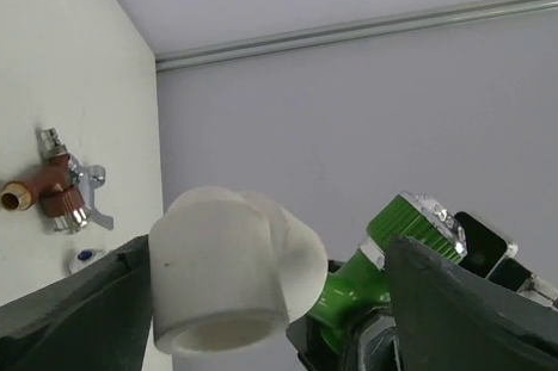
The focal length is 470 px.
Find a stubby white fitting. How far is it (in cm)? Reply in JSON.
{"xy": [239, 269], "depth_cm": 10.9}
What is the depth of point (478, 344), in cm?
8.2
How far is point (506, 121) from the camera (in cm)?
83.5
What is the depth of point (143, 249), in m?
0.130
